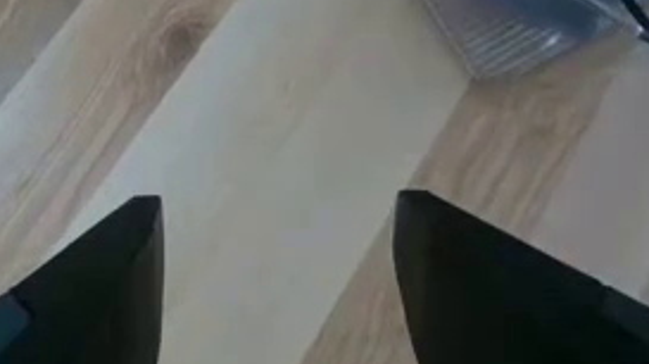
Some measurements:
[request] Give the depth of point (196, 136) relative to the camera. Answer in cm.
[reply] It's 26.2cm away.
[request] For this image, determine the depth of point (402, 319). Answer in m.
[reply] That's 0.272m.
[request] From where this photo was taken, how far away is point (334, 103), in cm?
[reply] 27.7cm from the camera.
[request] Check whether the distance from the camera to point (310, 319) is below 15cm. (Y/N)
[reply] N.
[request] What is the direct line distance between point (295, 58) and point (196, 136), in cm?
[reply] Around 4.6cm.
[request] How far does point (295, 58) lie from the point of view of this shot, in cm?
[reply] Looks like 27.6cm.
